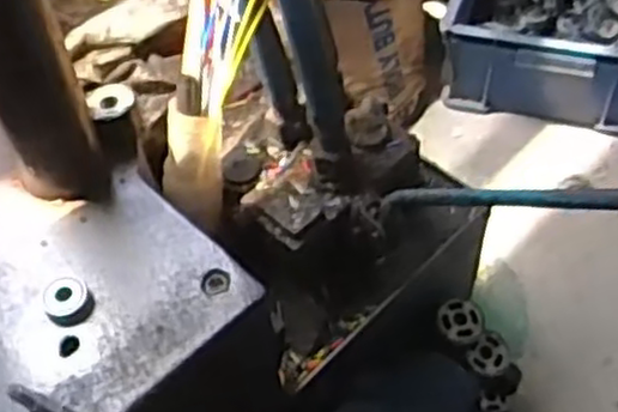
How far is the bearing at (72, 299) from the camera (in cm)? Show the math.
Opposite edges: (43, 302), (94, 302)
Real size ≈ 3.5 cm
Size in pixels = 94 − 43 = 51 px
Focal length ≈ 840 px
Depth = focal length × real size ÷ size in pixels = 840 × 3.5 ÷ 51 = 57.6 cm
